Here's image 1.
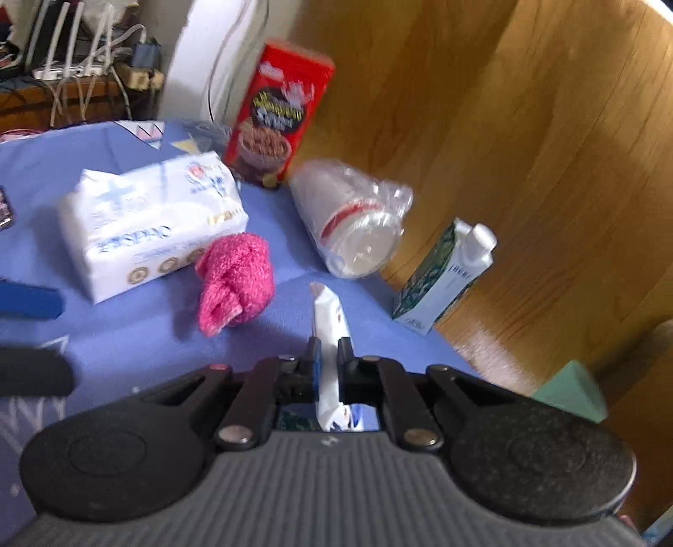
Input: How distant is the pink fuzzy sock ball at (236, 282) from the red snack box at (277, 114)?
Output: approx. 23.9 cm
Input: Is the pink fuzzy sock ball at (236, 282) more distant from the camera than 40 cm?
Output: no
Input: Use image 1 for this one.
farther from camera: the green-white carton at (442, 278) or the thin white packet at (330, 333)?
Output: the green-white carton
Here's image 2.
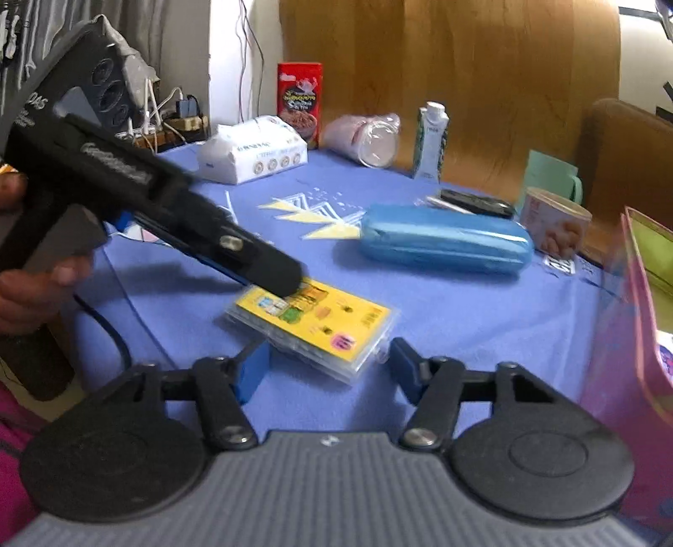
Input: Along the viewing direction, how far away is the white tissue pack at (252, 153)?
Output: approx. 38.1 cm
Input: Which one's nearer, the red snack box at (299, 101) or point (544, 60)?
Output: point (544, 60)
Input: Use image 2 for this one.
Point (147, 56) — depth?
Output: approx. 81.5 cm
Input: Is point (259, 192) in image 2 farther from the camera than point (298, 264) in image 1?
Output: yes
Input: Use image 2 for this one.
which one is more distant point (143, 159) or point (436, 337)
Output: point (436, 337)
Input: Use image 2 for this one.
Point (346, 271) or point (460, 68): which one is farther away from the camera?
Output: point (460, 68)
